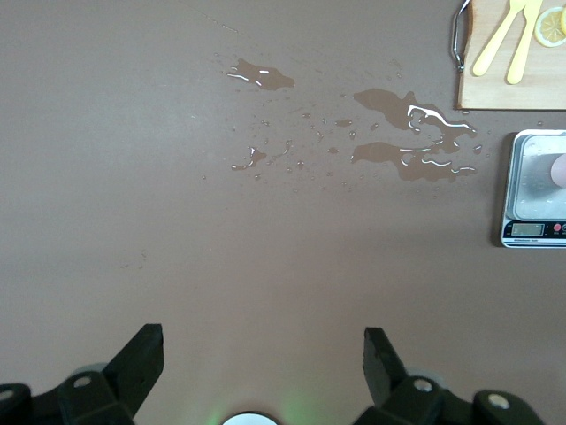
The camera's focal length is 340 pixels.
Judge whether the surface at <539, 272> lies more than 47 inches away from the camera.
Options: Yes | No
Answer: No
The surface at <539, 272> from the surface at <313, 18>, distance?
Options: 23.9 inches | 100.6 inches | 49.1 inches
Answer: 23.9 inches
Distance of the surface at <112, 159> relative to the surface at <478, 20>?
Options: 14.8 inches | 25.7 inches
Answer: 25.7 inches
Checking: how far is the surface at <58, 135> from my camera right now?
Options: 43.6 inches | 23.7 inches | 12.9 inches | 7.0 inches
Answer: 23.7 inches
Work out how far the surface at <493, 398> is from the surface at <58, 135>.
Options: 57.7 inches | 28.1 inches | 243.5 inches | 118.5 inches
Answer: 28.1 inches
